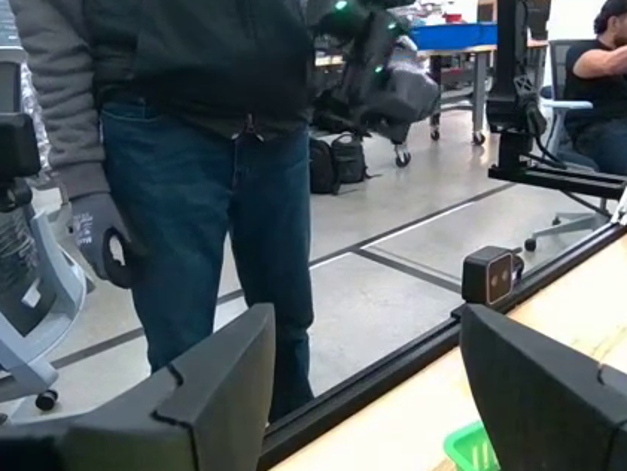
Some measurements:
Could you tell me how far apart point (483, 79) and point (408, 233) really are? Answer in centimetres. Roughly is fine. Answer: 285 centimetres
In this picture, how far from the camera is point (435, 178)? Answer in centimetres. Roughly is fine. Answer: 392 centimetres
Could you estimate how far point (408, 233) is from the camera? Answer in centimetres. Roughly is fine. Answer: 283 centimetres
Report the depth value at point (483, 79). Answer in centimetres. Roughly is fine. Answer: 490 centimetres
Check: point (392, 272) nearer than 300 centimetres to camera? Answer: yes
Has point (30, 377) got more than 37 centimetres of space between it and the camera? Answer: yes
